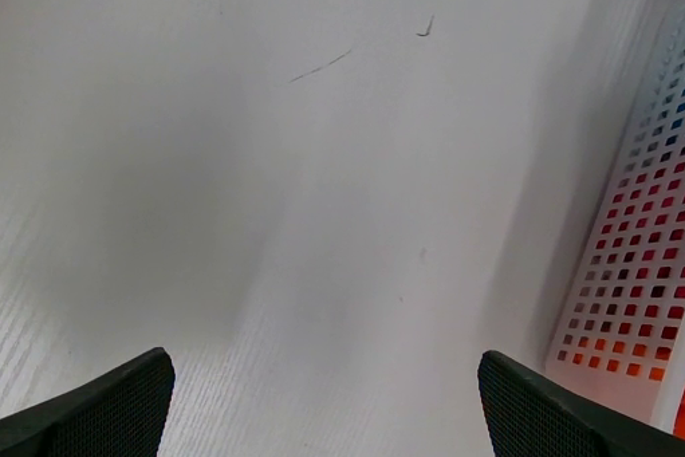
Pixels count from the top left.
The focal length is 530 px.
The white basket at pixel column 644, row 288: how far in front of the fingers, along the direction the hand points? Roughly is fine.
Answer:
Roughly 10 cm
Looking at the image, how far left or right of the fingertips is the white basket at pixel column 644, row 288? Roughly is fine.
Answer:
17 cm right
